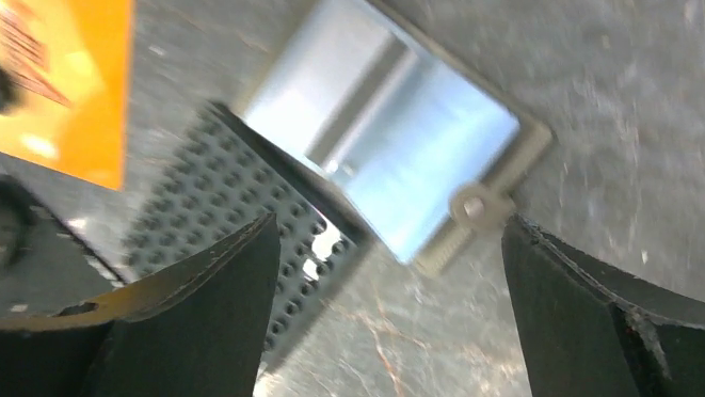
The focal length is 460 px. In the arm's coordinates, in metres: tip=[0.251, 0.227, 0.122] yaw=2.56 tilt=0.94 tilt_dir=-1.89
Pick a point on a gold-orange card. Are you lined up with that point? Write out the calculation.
Gold-orange card: at (37, 9)
Where the gripper would land, going straight down: (448, 205)
Offset right in the picture ≈ -0.074 m
Offset up in the picture ≈ 0.058 m
Picture right, in the arm's axes = (cos(yaw), sin(yaw)) = (cos(2.56), sin(2.56)) = (-0.836, 0.549)
Picture up, in the arm's axes = (-sin(yaw), cos(yaw)) = (-0.549, -0.836)
Move = offset right × picture right + offset up × picture up = -0.074 × (-0.836, 0.549) + 0.058 × (-0.549, -0.836) = (0.030, -0.089) m
Target = tip + move = (0.251, 0.227) + (0.030, -0.089) = (0.281, 0.138) m
Distance to move = √(0.030² + (-0.089)²) = 0.094 m
Lined up (within 0.02 m)? 0.094 ≥ 0.02, so no
